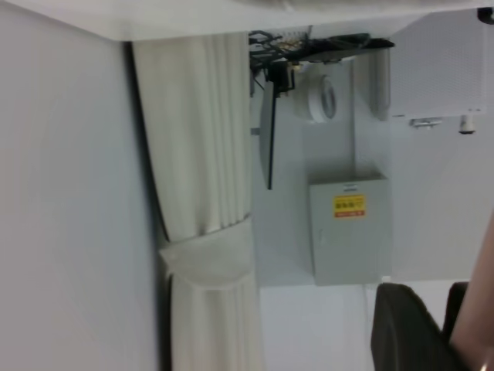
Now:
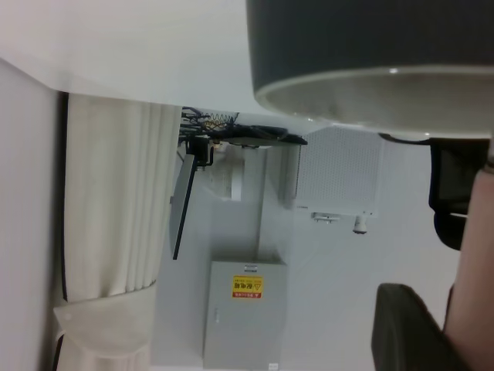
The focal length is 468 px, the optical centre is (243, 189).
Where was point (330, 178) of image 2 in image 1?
[427, 78]
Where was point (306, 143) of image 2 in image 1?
[393, 45]
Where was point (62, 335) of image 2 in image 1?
[171, 274]
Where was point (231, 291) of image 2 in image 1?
[333, 211]
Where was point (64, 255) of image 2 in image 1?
[159, 200]
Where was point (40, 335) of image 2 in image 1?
[152, 275]
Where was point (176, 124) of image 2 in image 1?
[243, 51]
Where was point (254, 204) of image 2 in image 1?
[345, 121]
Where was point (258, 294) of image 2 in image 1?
[362, 212]
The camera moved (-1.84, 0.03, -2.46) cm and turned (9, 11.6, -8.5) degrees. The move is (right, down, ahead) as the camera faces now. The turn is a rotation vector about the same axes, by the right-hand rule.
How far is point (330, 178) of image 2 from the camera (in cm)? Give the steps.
Same point in image 1: (427, 78)
Lens distortion: small
Corrected for the turn = (427, 78) rotated by (-9, -11.6, 8.5) degrees = (330, 177)
Shift in y = 177 - 178 = -1 px, too small to triangulate
Estimated depth ≈ 292.6 cm
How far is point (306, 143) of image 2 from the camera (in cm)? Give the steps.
Same point in image 1: (393, 45)
Lens distortion: small
Corrected for the turn = (393, 45) rotated by (-9, -11.6, 8.5) degrees = (303, 142)
Shift in x = 303 - 306 = -3 px, too small to triangulate
Estimated depth ≈ 174.2 cm
